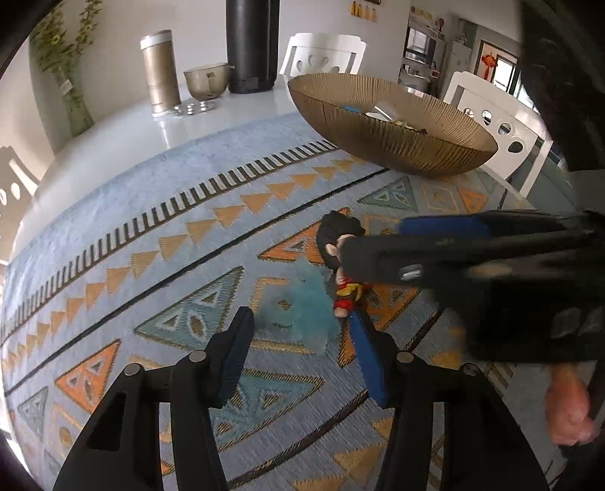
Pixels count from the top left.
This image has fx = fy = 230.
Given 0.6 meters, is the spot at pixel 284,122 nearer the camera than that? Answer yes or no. Yes
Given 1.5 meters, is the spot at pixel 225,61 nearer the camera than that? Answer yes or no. Yes
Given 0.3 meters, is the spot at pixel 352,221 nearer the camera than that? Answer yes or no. Yes
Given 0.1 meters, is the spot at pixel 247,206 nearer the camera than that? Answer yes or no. No
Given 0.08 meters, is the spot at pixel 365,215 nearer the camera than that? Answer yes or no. No
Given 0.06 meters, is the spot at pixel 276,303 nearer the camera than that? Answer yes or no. No
